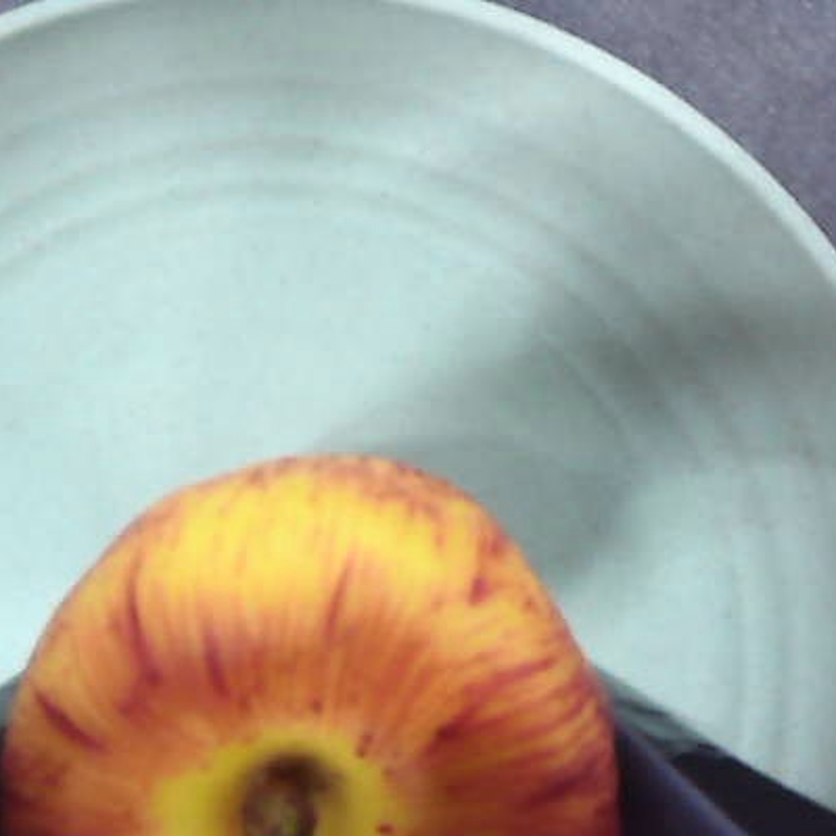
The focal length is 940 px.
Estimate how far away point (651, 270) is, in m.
0.148
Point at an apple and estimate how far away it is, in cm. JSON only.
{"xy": [310, 709], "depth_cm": 8.7}
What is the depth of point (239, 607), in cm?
8.7
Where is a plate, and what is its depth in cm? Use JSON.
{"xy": [47, 314], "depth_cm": 15.9}
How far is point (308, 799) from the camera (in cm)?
8.9
